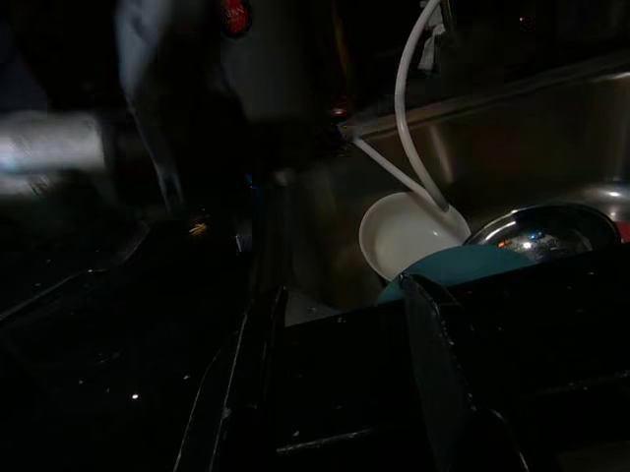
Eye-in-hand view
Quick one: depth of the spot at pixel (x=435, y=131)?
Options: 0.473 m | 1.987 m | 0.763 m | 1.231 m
0.473 m
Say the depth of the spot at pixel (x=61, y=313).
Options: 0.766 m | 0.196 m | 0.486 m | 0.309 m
0.309 m
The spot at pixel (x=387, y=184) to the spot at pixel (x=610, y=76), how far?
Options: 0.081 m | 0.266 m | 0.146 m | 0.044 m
0.266 m
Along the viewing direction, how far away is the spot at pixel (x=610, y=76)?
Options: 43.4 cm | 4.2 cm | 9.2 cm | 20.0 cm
43.4 cm
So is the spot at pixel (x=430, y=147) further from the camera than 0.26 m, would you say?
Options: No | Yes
Yes
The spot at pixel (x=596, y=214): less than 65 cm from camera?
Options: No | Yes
Yes
